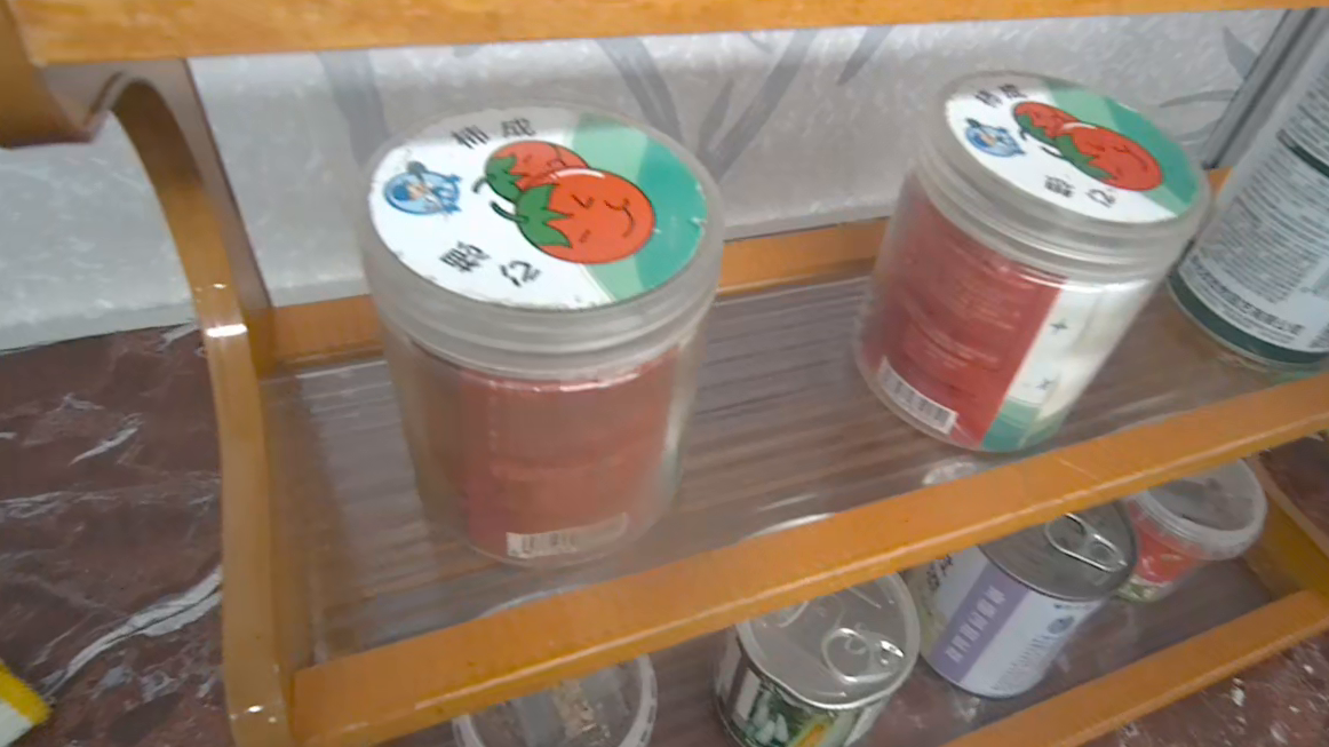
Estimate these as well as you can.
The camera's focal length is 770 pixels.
grip width for the tomato-lidded jar seen at [1053, 199]: 75 millimeters.
depth to the tomato-lidded jar seen at [1053, 199]: 207 millimeters.
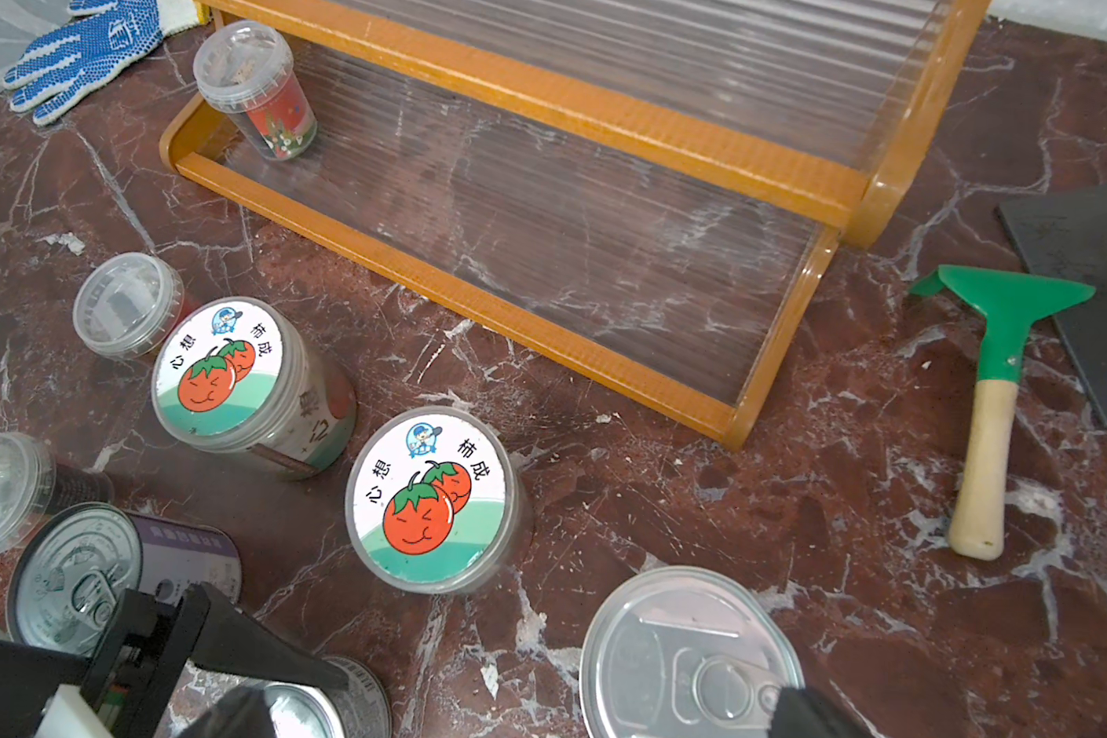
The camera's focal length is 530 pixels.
grip width for the short labelled tin seen at [439, 506]: 82 millimeters.
depth to the lid seen at [690, 660]: 188 millimeters.
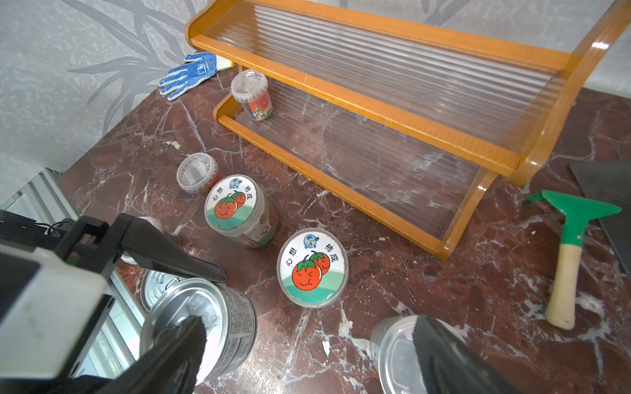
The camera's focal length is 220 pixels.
grip width for the lid seen at [312, 270]: 82 millimeters.
depth to the green scraper: 272 millimeters.
